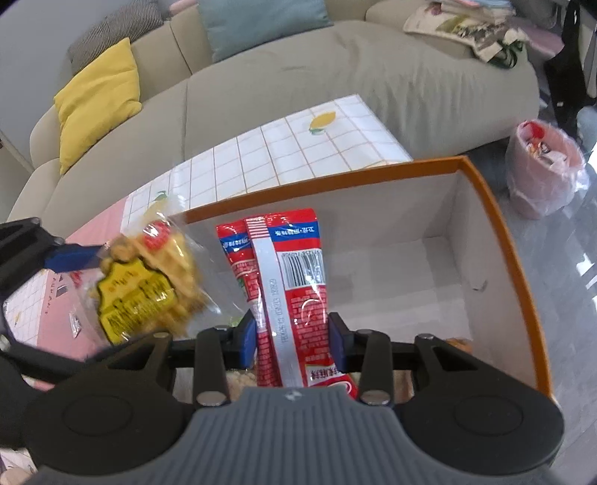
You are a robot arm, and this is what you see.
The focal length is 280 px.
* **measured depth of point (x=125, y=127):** 0.722m
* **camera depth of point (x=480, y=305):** 0.194m
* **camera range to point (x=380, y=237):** 0.272m
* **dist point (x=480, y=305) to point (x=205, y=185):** 0.417m
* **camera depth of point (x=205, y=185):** 0.436m
